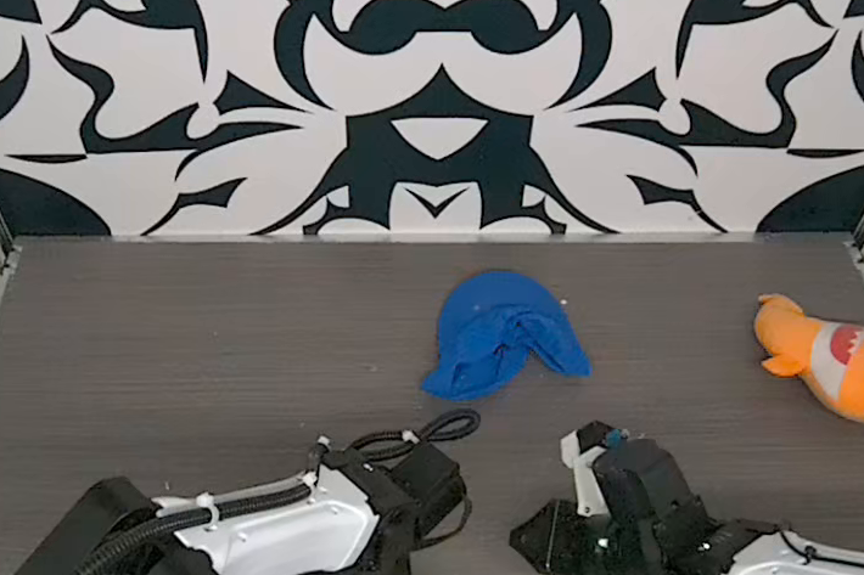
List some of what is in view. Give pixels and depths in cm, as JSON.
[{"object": "blue crumpled cloth", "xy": [491, 321], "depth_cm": 107.1}]
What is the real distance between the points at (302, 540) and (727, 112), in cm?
84.4
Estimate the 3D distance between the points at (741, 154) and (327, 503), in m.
0.823
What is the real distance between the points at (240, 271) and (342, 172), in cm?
19.6
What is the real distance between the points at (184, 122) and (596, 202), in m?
0.553
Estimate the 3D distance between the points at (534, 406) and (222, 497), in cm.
58.6
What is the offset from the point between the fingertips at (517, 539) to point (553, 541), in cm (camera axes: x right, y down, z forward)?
1.7, -2.1, -10.5
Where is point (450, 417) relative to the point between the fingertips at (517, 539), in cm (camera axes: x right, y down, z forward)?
-7.2, -13.0, -10.0
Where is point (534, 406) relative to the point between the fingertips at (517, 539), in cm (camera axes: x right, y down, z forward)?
4.3, -11.8, 17.5
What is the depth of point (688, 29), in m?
1.064
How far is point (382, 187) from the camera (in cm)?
123.1
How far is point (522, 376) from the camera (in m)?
1.118
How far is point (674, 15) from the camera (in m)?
1.048
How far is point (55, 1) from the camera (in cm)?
101.9
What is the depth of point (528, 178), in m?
1.218
